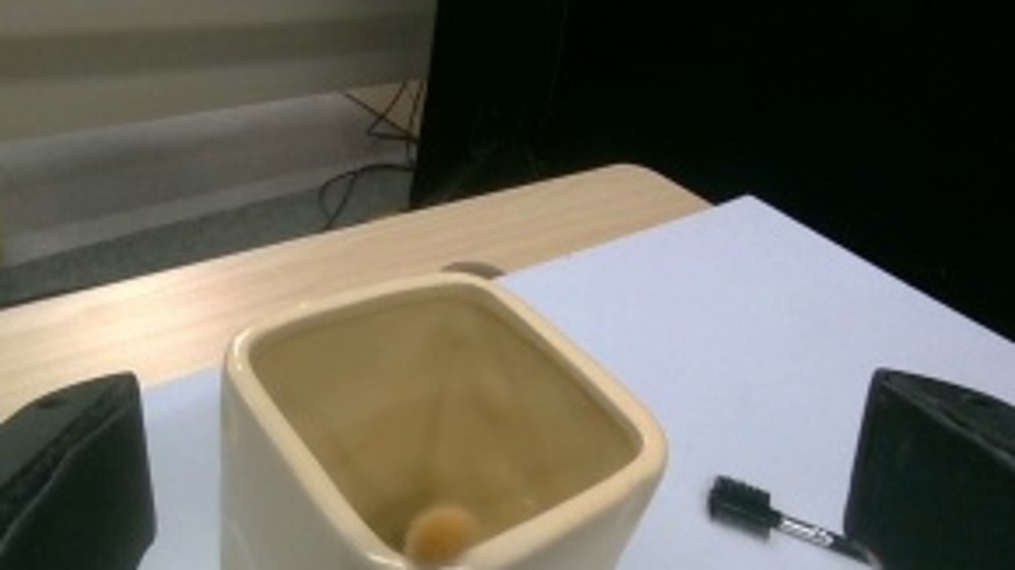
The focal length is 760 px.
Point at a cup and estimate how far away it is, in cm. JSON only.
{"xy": [442, 463], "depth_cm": 23.9}
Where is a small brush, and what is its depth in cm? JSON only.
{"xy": [743, 508], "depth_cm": 30.4}
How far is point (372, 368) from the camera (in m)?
0.208
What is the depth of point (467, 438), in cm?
23.1
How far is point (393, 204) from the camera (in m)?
1.865
